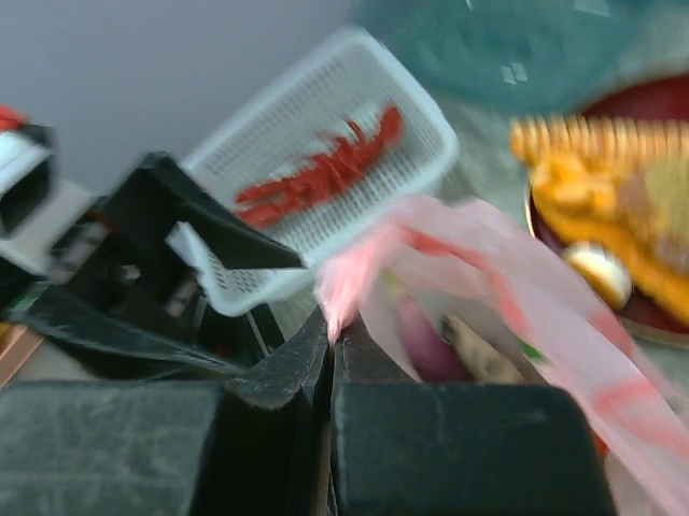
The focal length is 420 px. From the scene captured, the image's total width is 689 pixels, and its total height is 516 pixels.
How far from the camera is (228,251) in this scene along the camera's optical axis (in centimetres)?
30.9

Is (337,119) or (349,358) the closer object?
(349,358)

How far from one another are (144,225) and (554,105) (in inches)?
19.19

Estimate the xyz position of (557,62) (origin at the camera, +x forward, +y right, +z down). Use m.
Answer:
(0.543, 0.265, -0.250)

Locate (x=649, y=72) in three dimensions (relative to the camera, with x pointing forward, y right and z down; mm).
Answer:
(476, 337, -209)

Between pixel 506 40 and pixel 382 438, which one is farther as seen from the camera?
pixel 506 40

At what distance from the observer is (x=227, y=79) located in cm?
64.7

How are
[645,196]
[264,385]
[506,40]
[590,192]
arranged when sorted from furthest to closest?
[506,40], [590,192], [645,196], [264,385]

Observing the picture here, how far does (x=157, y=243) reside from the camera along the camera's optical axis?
288 mm

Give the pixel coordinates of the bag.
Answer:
[506, 280]

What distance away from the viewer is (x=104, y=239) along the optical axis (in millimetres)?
265

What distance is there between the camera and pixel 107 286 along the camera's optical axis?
0.27 m

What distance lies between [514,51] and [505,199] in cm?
22.1

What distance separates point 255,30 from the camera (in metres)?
0.61

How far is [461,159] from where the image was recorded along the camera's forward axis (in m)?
0.56

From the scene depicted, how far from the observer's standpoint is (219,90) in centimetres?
65.5

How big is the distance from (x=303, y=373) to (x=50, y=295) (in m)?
0.20

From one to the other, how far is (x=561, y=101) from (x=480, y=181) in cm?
13.7
